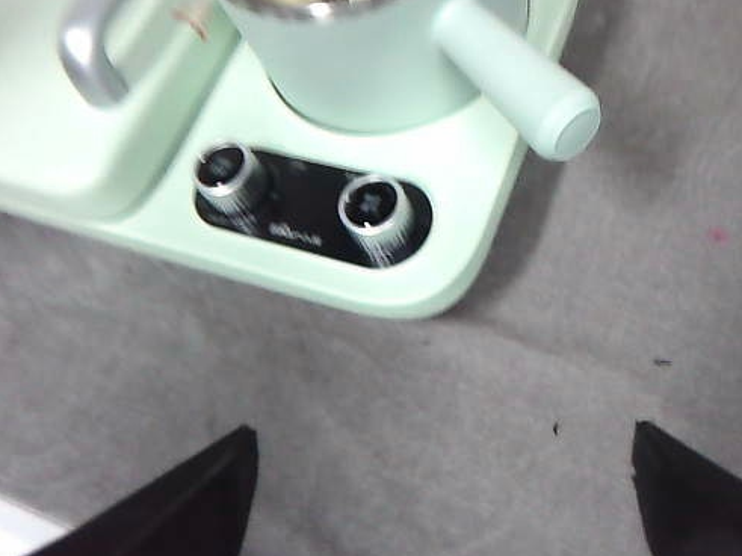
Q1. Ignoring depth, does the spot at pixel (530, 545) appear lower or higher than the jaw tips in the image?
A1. lower

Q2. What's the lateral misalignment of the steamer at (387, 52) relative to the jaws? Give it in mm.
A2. left 25

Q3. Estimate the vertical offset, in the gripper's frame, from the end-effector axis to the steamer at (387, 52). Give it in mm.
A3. up 58

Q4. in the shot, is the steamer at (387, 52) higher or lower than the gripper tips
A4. higher

